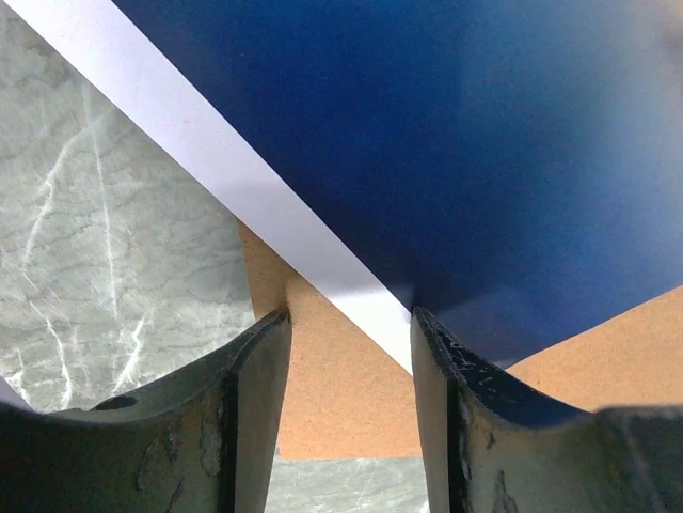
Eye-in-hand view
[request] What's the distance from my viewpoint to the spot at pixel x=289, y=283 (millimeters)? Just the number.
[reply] 146
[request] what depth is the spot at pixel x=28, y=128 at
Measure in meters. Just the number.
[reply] 0.118
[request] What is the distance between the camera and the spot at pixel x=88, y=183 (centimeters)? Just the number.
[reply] 12.7
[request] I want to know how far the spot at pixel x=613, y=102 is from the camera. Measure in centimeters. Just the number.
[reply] 10.9
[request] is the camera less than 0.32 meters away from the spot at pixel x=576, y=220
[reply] Yes.
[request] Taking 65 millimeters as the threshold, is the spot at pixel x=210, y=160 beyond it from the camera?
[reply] Yes.
